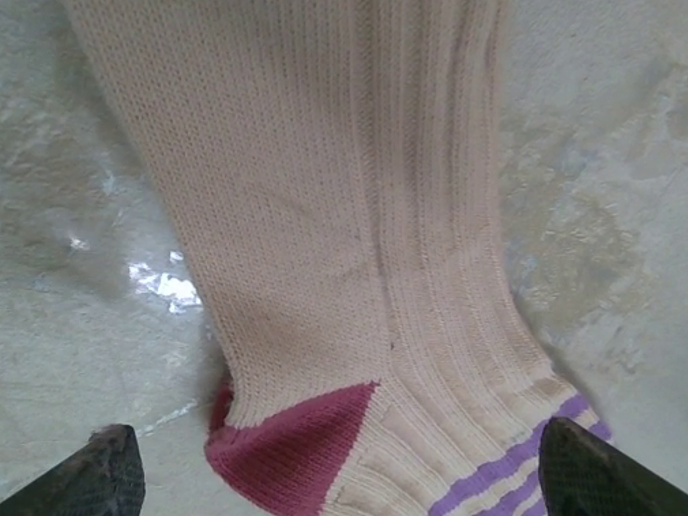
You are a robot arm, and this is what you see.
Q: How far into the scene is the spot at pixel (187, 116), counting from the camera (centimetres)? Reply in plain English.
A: The spot at pixel (187, 116) sits 10.4 centimetres from the camera.
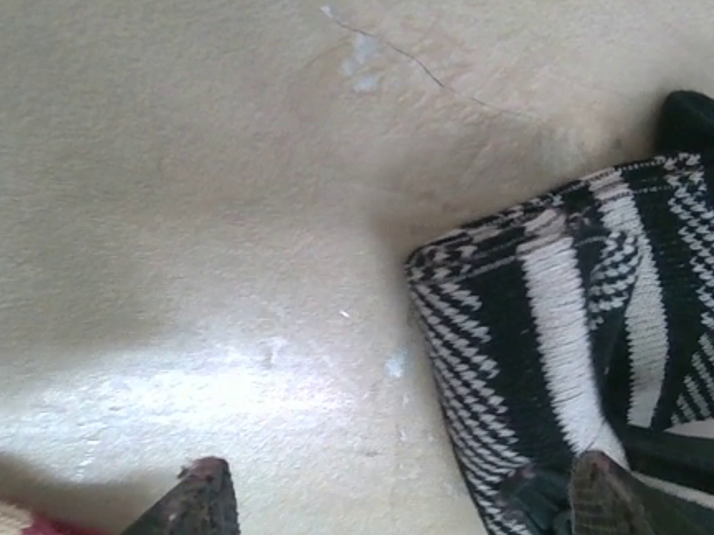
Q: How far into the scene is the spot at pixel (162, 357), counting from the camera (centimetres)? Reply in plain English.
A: The spot at pixel (162, 357) sits 12.5 centimetres from the camera.
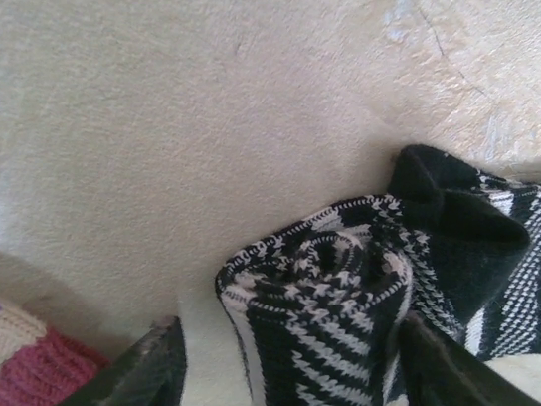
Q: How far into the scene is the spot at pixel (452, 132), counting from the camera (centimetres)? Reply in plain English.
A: The spot at pixel (452, 132) sits 11.4 centimetres from the camera.
